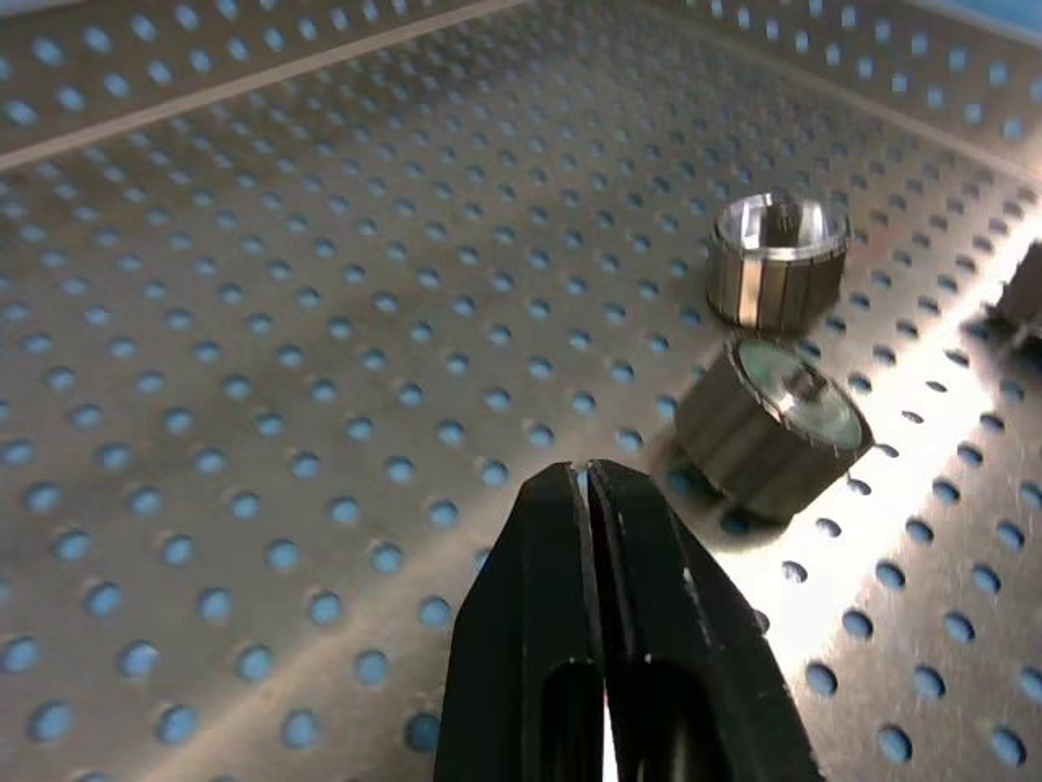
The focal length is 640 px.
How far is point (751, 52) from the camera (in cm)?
29.5
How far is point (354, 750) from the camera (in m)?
0.11
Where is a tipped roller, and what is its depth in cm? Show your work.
Position in the image: (775, 427)
Edges: (709, 369), (827, 487)
Span in the image = √((827 - 709)² + (487 - 369)²) = 167 px
Physical span ≈ 3.6 cm
Depth = focal length · physical span / span in the image = 640 · 3.6 / 167 = 13.8 cm
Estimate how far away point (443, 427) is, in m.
0.16
